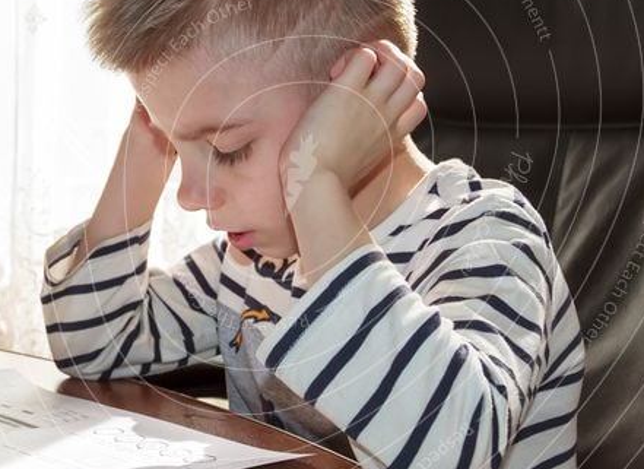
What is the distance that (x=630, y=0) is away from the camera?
0.88 m

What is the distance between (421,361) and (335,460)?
0.08 metres

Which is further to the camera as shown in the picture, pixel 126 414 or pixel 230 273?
pixel 230 273

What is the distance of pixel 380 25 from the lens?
749 mm

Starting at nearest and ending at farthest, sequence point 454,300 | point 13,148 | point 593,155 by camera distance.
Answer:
point 454,300, point 593,155, point 13,148

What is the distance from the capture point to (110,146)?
1.50 metres

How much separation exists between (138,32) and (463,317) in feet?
0.90

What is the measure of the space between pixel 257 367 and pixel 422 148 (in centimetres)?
29

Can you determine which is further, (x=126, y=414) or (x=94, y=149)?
(x=94, y=149)

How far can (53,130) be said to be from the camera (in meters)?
1.49

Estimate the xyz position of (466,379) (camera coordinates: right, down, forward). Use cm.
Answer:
(7, 7, 56)

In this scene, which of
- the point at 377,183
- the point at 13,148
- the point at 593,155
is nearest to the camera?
the point at 377,183

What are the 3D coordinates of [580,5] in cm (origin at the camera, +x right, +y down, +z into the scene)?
(22, -19, 92)

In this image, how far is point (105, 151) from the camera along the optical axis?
4.94 feet

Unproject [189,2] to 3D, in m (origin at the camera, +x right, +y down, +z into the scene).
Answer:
(-0.08, -0.15, 0.68)

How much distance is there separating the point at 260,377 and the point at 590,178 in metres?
0.33

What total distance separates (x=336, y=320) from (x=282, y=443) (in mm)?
95

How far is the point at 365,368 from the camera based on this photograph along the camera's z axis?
0.56 metres

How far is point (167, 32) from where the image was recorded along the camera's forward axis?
0.68 m

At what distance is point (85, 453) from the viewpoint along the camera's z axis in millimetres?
572

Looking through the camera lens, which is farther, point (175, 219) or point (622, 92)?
point (175, 219)

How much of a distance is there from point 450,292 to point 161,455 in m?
0.19

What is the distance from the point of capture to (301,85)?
693 millimetres
